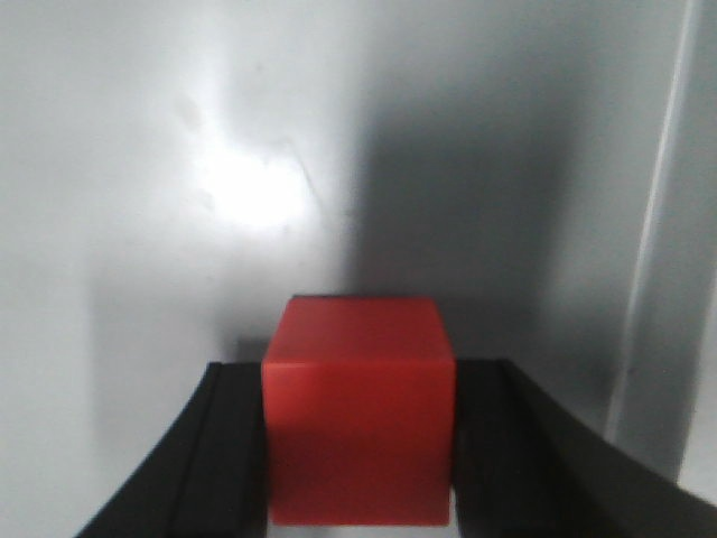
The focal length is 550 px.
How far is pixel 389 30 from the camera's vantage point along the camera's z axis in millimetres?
133

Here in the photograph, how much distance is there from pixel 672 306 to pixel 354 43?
0.327 feet

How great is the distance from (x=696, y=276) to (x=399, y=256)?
6.9cm

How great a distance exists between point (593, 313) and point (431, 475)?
0.234 ft

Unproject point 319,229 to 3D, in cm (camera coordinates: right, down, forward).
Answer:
(-0.9, -0.5, 14.0)

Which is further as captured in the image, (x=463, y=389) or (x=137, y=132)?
(x=137, y=132)

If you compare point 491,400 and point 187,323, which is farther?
point 187,323

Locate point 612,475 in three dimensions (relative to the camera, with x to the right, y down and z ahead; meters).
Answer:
(0.033, 0.030, 0.074)

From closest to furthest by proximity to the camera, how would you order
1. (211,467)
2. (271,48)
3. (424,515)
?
(211,467) → (424,515) → (271,48)

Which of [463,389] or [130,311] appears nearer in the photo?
[463,389]

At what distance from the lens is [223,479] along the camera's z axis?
0.265 ft

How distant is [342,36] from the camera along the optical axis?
0.134 metres

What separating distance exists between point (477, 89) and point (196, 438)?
99 mm

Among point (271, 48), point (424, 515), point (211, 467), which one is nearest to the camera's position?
point (211, 467)

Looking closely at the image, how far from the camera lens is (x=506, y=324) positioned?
14.6 cm

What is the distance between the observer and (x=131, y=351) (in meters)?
0.147

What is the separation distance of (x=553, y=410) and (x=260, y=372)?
0.054m

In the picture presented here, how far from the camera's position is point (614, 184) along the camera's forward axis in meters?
0.140

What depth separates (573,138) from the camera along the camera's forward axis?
5.41 inches

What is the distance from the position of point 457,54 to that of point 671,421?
3.97 inches

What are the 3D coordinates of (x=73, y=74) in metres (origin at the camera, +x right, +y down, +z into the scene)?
(-0.068, -0.042, 0.136)

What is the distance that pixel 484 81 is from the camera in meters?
0.135

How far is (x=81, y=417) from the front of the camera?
151 mm
